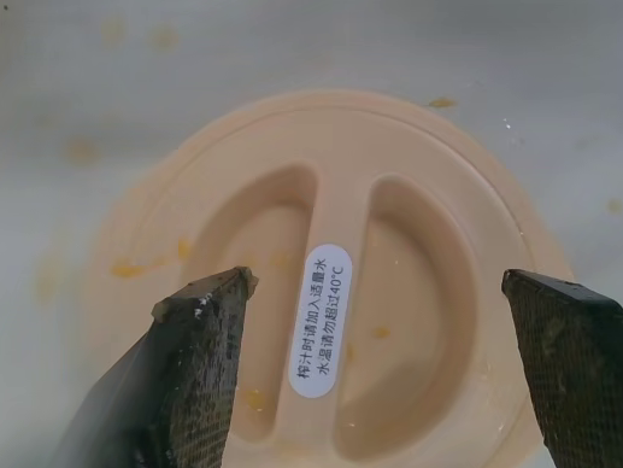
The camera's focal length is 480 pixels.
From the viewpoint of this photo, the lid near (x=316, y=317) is 12.5 cm away.
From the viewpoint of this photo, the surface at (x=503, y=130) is 15.7 cm away.
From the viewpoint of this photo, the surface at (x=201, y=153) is 14.6 cm away.
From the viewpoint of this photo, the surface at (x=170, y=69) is 17.7 cm away.
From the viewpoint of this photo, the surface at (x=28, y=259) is 16.4 cm away.
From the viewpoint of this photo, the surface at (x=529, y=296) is 9.0 cm away.
